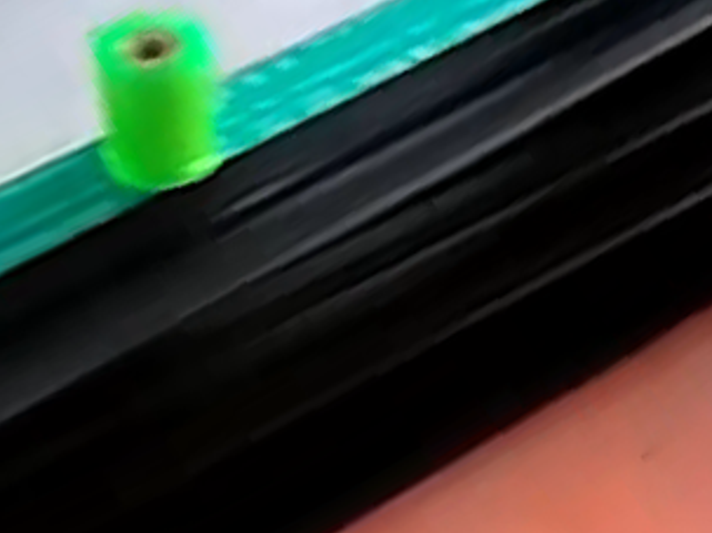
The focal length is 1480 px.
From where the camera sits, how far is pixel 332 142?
66.6 centimetres

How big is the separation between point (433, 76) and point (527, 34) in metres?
0.063

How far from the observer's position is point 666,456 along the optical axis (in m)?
0.922

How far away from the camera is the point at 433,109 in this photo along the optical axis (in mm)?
708

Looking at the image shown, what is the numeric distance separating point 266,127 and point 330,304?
134mm

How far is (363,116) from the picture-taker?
671 mm

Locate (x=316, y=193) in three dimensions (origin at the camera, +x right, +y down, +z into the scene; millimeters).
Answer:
(-19, -34, 683)

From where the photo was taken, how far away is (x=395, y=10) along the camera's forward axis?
2.242 feet

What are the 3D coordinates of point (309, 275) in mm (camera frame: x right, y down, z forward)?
(-23, 5, 724)

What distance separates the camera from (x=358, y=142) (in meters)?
0.683

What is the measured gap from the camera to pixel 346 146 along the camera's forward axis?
0.677 meters

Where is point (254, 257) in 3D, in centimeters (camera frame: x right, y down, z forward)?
(-4.6, -0.4, 67.0)

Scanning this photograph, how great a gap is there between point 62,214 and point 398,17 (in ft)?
0.628

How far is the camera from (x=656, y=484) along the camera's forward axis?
905mm

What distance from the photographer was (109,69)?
572mm
